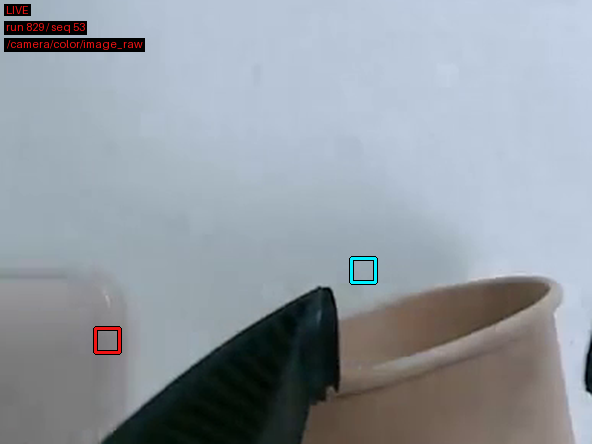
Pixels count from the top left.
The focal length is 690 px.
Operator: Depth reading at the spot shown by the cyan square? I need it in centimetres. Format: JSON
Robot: {"estimate_cm": 20.2}
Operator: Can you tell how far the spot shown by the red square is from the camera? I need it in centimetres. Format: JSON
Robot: {"estimate_cm": 21.0}
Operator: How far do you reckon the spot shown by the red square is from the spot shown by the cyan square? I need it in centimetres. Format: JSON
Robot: {"estimate_cm": 7.7}
